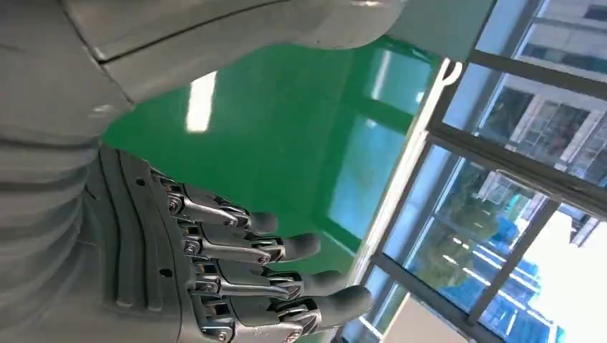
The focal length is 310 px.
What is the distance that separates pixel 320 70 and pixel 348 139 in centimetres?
17.1

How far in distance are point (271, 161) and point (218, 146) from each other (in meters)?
0.09

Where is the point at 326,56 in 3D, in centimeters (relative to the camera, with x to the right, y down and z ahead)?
(2.7, -14.6, 38.3)

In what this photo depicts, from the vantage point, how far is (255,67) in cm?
31.6

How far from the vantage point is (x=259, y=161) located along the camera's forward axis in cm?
39.2

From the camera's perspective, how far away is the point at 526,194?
2.20 meters

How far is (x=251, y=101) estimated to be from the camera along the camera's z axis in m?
0.34

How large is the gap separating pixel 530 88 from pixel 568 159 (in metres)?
0.54

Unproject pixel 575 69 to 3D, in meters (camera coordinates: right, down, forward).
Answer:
(1.739, -0.669, 1.970)

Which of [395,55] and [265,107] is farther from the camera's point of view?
[395,55]

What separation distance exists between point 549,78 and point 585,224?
98.8 cm

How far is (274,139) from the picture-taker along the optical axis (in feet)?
1.30

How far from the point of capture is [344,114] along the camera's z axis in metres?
0.49

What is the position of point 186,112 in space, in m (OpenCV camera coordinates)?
(-0.109, -0.056, 0.285)

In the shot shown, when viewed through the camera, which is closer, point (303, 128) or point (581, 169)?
point (303, 128)

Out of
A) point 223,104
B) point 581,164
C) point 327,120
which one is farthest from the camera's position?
point 581,164

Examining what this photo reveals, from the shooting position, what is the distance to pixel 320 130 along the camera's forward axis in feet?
1.51

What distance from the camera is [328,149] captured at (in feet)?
1.65

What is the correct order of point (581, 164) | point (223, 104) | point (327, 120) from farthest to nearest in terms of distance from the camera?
point (581, 164), point (327, 120), point (223, 104)

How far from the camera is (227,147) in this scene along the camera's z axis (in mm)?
342

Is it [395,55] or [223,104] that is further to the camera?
[395,55]

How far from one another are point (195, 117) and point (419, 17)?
33.3cm

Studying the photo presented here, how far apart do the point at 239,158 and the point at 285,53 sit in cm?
12.9
